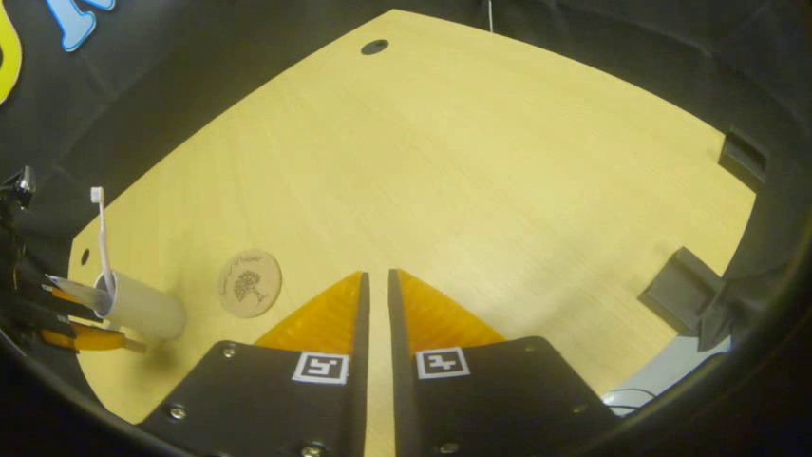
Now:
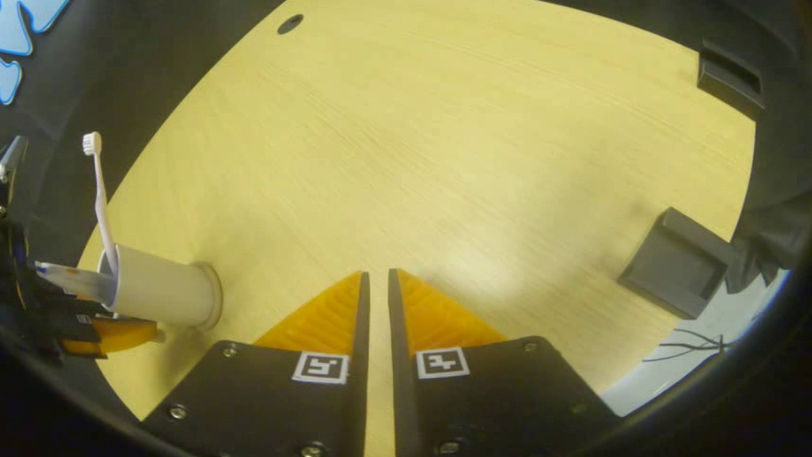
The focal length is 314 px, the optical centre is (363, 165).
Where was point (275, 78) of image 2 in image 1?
[356, 92]
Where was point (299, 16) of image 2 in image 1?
[384, 41]
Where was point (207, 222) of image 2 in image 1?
[266, 208]
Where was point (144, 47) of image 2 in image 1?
[227, 34]
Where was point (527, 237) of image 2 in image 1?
[562, 256]
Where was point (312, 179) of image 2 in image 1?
[386, 186]
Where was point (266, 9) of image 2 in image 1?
[348, 26]
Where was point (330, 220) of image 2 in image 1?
[398, 223]
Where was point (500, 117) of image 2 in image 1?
[554, 162]
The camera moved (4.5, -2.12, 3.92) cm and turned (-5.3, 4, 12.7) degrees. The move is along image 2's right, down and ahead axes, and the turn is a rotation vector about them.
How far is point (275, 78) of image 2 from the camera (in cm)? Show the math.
Match in image 1: (356, 92)
Lens distortion: too large to triangulate
Depth by eye ≈ 39.4 cm
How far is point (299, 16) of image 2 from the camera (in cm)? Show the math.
Match in image 1: (384, 41)
Lens distortion: too large to triangulate
Depth by eye ≈ 48.4 cm
